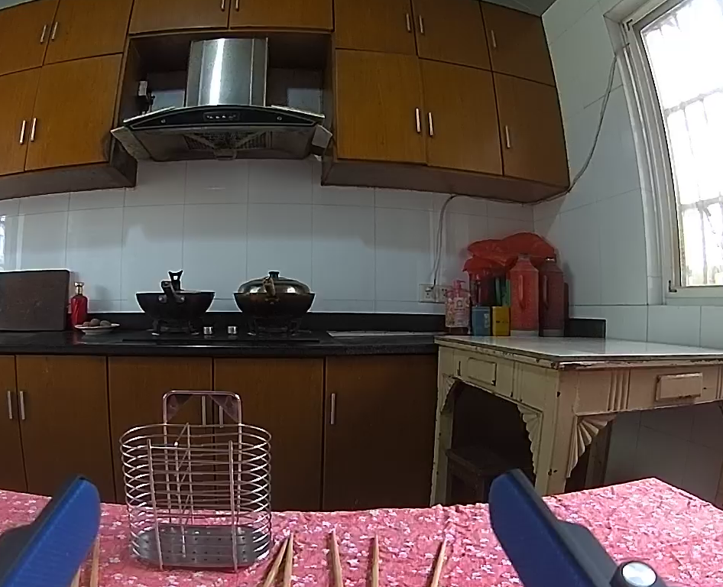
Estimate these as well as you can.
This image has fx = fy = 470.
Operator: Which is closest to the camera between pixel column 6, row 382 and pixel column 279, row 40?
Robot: Pixel column 6, row 382
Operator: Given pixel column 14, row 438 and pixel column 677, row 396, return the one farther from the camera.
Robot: Pixel column 14, row 438
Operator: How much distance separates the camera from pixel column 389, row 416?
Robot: Around 5.2 ft
